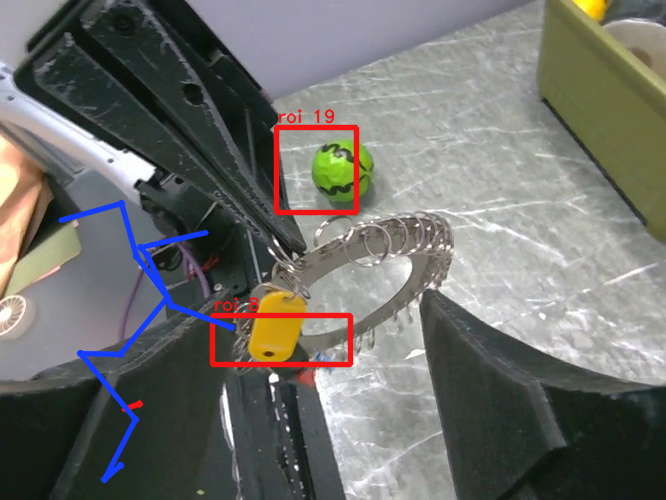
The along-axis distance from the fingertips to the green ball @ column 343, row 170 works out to 31.7 centimetres.
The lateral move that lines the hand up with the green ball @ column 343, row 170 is 0.7 centimetres right.
